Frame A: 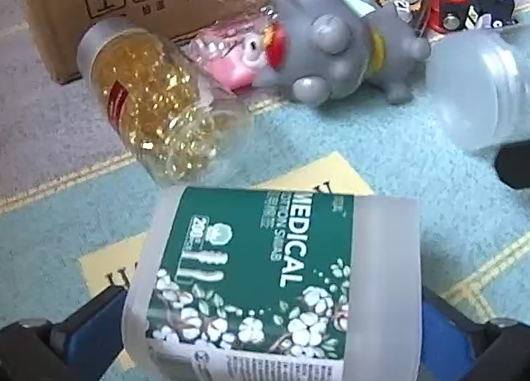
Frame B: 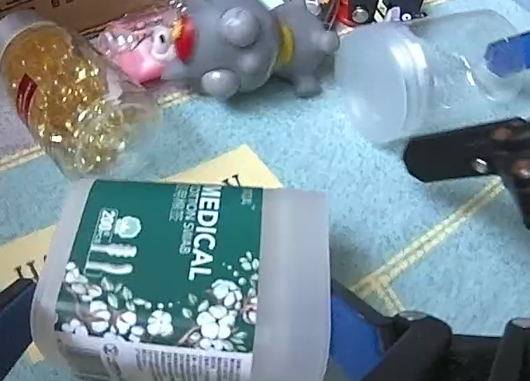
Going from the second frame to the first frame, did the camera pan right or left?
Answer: left
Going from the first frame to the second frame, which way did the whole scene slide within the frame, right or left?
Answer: left
